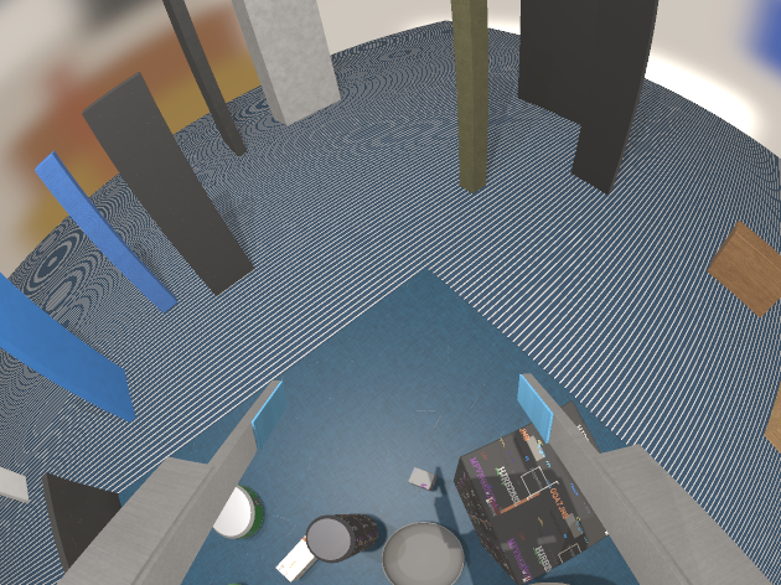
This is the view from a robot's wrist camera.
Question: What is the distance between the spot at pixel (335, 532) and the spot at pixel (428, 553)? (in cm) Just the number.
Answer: 15.8

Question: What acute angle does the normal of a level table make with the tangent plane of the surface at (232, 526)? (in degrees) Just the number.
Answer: 90

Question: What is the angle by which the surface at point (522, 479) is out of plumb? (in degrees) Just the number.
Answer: 90

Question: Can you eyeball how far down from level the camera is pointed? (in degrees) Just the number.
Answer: 54

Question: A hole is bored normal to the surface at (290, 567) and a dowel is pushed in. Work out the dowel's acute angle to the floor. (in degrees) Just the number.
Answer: 90

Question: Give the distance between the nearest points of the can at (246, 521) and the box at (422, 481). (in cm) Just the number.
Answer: 22.2

